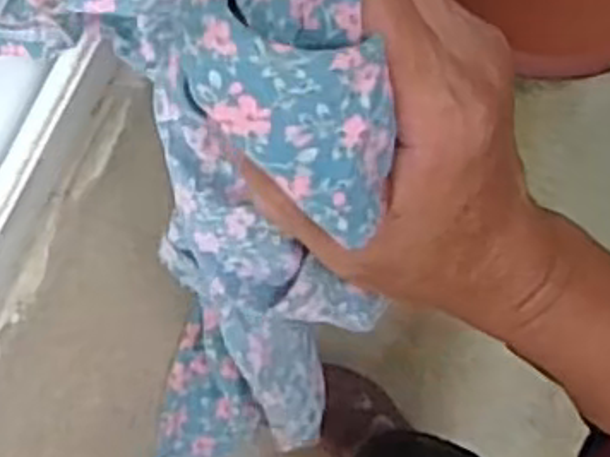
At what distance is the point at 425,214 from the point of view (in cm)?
29.0

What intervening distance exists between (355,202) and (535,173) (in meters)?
1.00

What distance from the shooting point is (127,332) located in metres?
0.37

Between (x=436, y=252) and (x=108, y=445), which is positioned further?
(x=108, y=445)

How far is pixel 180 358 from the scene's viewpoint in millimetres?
369

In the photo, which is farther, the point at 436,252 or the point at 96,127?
the point at 96,127

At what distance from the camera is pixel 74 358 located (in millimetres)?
369

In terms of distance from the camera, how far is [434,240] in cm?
29.6

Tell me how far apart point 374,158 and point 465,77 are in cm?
3.6

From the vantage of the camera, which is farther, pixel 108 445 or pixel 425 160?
pixel 108 445

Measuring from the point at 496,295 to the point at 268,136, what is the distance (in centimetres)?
10.5

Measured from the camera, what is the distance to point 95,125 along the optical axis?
1.185ft

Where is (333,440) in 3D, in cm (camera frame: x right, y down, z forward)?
(3.4, 23.9, 120.5)

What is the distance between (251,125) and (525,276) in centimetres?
11.5

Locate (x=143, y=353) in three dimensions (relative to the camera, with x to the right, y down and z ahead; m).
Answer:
(-0.054, 0.042, 0.371)

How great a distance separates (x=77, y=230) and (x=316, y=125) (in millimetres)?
143

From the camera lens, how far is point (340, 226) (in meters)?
0.27

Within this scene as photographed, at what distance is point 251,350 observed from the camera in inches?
13.28

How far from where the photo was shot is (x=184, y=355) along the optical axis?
1.206 feet

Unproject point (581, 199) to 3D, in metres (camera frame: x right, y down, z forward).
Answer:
(0.330, -0.034, 1.233)

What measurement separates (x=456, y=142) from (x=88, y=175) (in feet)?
0.47
